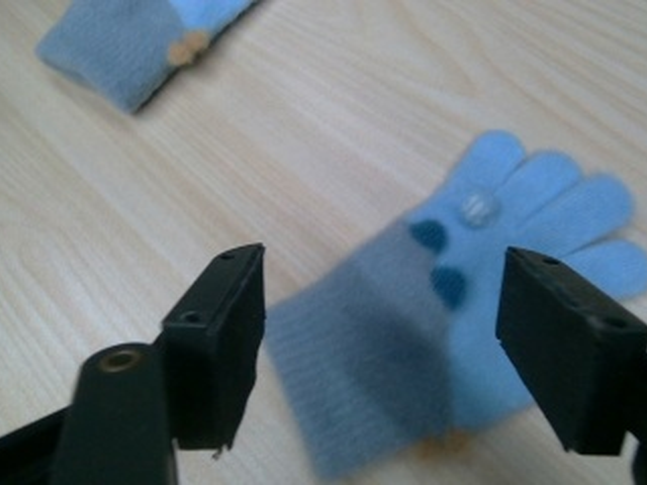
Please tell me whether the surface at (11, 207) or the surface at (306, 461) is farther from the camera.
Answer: the surface at (11, 207)
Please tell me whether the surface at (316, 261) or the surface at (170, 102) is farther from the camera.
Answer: the surface at (170, 102)
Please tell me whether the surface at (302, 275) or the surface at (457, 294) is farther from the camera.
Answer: the surface at (302, 275)
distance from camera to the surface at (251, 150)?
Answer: 18.0 centimeters
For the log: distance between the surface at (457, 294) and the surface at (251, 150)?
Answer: 9.9 centimeters
